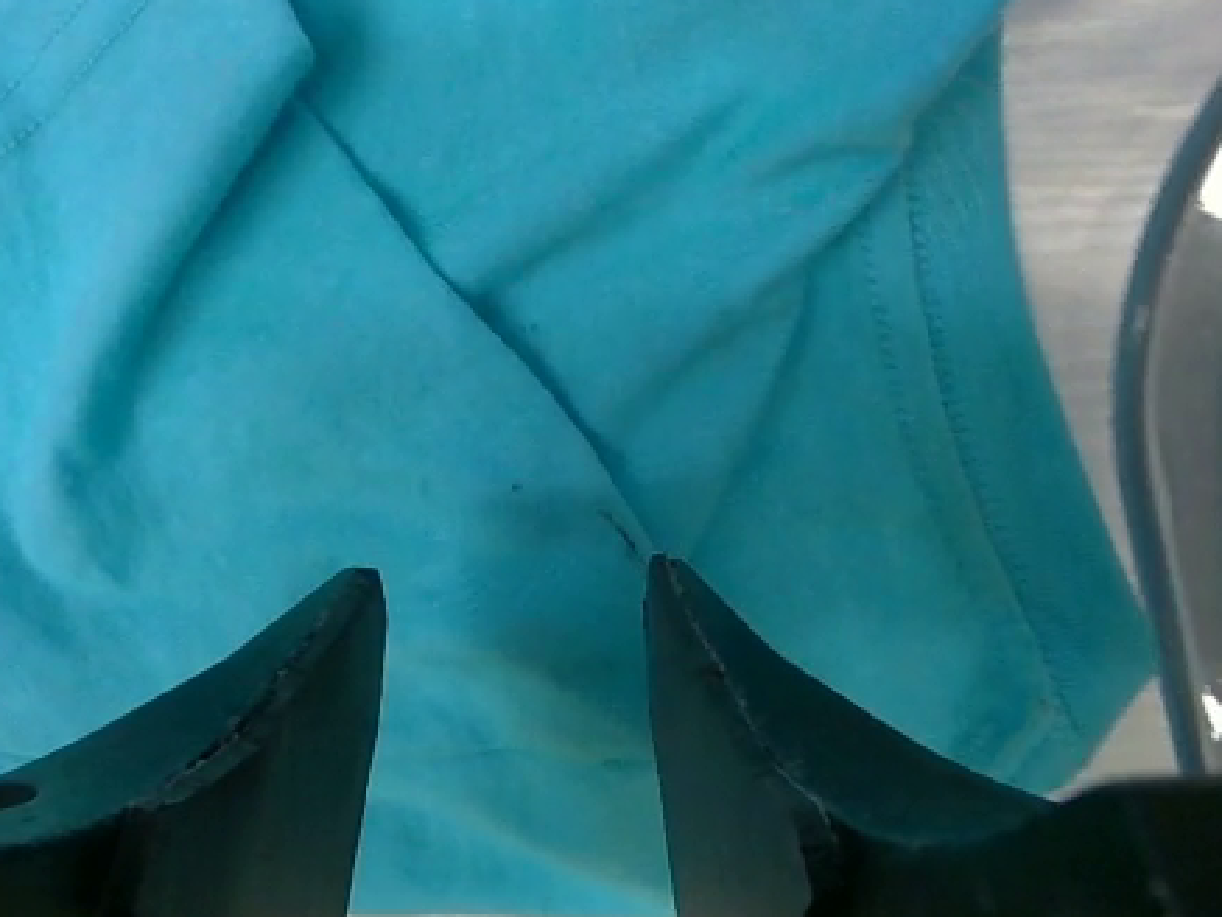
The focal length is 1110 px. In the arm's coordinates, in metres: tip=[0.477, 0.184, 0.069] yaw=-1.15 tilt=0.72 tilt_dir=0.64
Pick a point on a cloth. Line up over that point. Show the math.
Cloth: at (225, 188)
Spot straight below the gripper: (558, 530)
Error right in the image ≈ -0.052 m
Error up in the image ≈ 0.055 m
Image right, in the arm's axes = (cos(yaw), sin(yaw)) = (cos(-1.15), sin(-1.15)) = (0.408, -0.913)
Image up, in the arm's axes = (-sin(yaw), cos(yaw)) = (0.913, 0.408)
Move = error right × image right + error up × image up = -0.052 × (0.408, -0.913) + 0.055 × (0.913, 0.408) = (0.029, 0.070) m
Target = tip + move = (0.477, 0.184) + (0.029, 0.070) = (0.506, 0.254) m
Length of the move = √(0.029² + 0.070²) = 0.076 m
Lined up before moving (within 0.02 m)? 0.076 ≥ 0.02, so no
